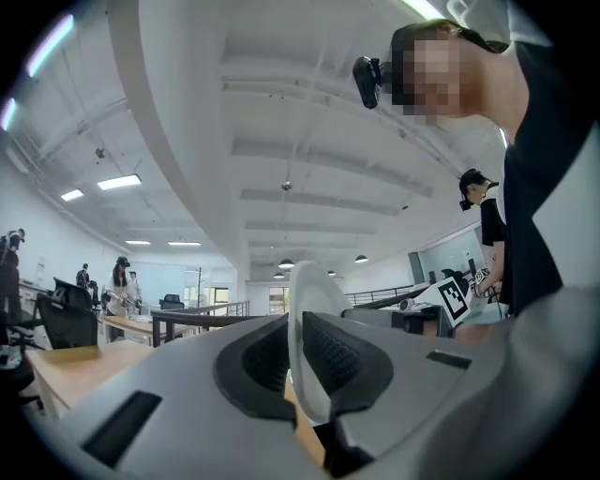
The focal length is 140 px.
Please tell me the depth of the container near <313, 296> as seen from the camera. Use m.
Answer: Roughly 0.15 m from the viewpoint.
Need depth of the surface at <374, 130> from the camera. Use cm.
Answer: The camera is 211 cm from the surface at <374, 130>.
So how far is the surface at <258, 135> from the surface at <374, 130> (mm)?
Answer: Somewhere around 2186 mm.
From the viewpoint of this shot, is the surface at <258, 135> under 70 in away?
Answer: Nope
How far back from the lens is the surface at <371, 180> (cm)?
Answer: Somewhere near 352 cm.
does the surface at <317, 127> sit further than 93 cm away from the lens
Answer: Yep
